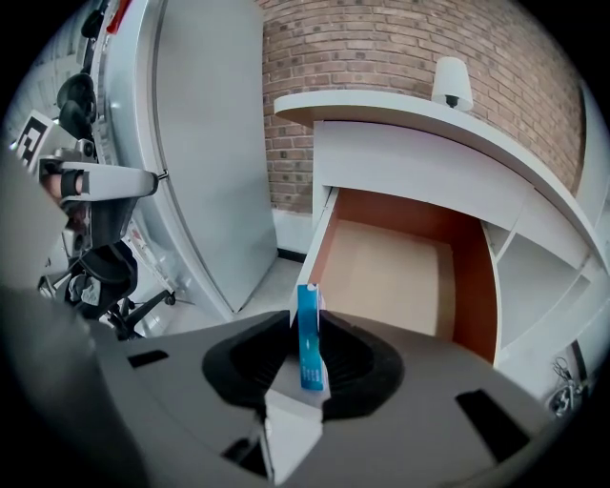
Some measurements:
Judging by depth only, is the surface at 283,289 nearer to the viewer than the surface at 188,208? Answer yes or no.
no

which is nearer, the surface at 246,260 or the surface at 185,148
the surface at 185,148

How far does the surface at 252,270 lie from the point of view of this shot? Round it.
29 in

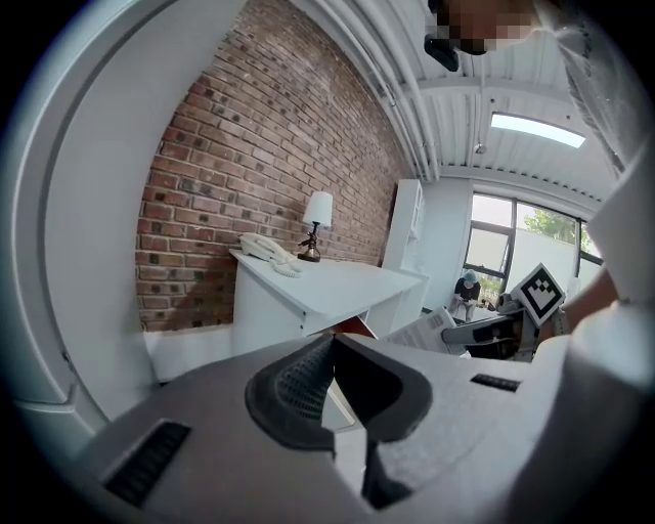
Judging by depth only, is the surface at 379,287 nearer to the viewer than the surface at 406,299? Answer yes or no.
yes

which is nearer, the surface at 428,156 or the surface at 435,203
the surface at 428,156

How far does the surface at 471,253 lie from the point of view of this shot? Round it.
93 in

